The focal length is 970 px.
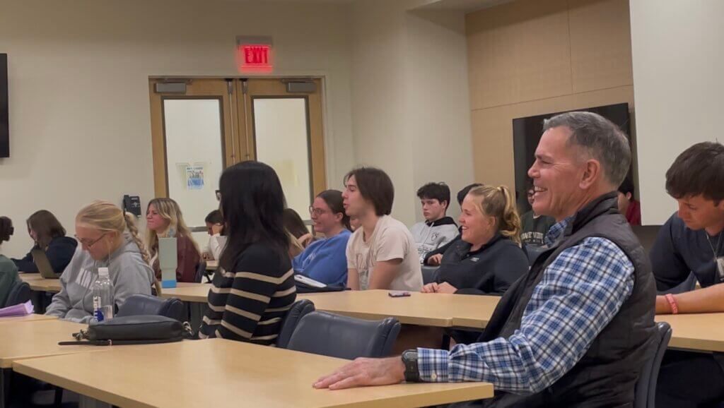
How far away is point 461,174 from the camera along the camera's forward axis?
9852mm

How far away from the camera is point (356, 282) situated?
5418 mm

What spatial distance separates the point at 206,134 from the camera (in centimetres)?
1004

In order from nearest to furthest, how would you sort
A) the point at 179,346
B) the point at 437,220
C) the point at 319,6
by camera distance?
the point at 179,346
the point at 437,220
the point at 319,6

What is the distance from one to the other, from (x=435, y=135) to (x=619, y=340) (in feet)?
25.1

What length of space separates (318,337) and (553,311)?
3.32 feet

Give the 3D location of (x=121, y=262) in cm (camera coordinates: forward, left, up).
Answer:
(466, 115, -28)

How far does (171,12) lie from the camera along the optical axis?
386 inches

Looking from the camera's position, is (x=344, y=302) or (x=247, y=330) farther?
(x=344, y=302)

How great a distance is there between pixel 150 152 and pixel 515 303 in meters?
7.81

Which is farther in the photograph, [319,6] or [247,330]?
[319,6]

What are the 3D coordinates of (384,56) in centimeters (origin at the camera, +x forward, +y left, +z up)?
(993, -23, 150)

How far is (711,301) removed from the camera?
3256 millimetres

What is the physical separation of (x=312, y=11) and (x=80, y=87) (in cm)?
261

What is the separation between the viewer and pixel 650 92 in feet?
22.7

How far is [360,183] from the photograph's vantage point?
5438 millimetres

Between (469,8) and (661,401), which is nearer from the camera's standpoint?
(661,401)

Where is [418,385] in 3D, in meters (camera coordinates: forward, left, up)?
(2.08, -0.12, -0.39)

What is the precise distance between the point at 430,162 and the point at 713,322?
6.71 metres

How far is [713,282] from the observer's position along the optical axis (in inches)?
138

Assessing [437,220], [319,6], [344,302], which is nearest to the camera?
[344,302]

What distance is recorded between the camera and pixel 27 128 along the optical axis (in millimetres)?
9188

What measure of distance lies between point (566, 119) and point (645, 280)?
0.44m
